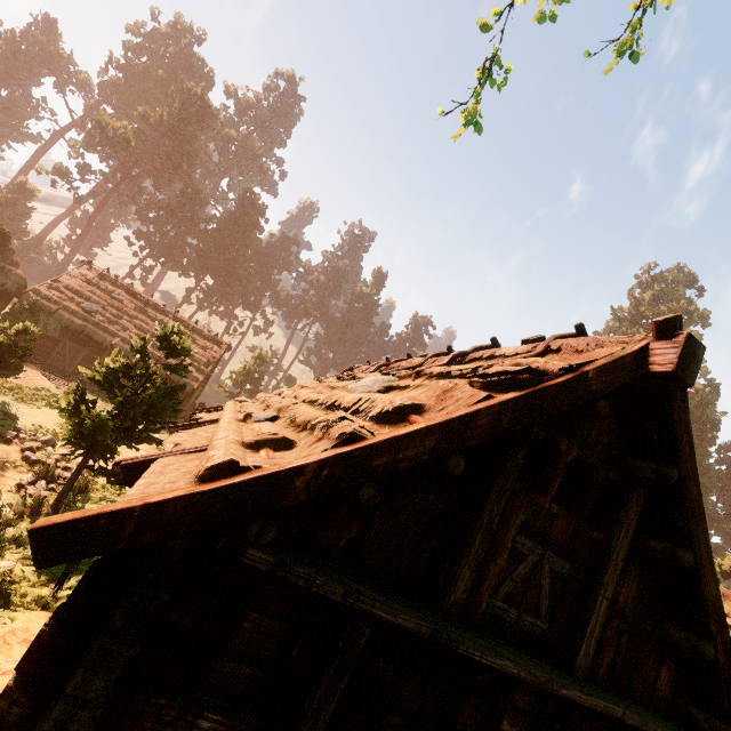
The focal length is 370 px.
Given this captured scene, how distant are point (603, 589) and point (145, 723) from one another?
4962 millimetres

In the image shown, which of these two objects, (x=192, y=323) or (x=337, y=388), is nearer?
(x=337, y=388)

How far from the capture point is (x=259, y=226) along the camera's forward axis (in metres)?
55.6

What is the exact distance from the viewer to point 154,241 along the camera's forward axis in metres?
51.6

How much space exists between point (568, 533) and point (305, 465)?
145 inches

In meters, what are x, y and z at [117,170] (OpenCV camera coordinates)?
(-34.52, -27.06, 50.78)

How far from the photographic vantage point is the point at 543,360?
4641 millimetres

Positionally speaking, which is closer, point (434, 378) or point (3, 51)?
point (434, 378)

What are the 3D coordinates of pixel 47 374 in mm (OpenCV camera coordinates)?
(-19460, 524, 22359)

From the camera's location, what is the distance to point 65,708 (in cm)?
231

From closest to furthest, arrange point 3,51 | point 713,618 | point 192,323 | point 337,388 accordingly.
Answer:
point 713,618 < point 337,388 < point 192,323 < point 3,51

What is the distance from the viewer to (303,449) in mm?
3537

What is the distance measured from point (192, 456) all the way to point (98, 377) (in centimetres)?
786

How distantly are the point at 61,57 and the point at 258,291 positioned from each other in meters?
47.8

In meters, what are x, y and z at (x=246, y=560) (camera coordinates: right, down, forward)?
(-0.93, 1.51, 2.83)

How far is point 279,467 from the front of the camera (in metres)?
2.92

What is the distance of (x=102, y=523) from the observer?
8.14 feet

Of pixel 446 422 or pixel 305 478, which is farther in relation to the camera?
pixel 446 422

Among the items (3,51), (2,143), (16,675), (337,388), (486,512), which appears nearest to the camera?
(16,675)

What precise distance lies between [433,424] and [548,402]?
140cm

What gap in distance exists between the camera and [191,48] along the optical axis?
64188 millimetres

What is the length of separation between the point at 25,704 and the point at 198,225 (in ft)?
196

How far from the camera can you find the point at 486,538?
4016mm
